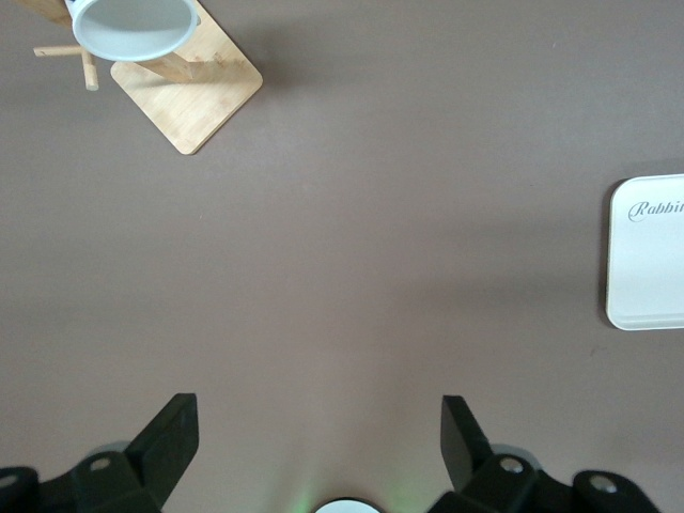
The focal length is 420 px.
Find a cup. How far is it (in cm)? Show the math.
Pixel: (131, 31)
Edge pixels: (73, 30), (193, 30)
Apparent span = 193 - 73 = 120 px
Real span ~ 8.9 cm
Depth = focal length * real span / apparent span = 420 * 8.9 / 120 = 31.1 cm
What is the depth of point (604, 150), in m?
0.563
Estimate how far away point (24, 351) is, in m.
0.681
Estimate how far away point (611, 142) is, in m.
0.560
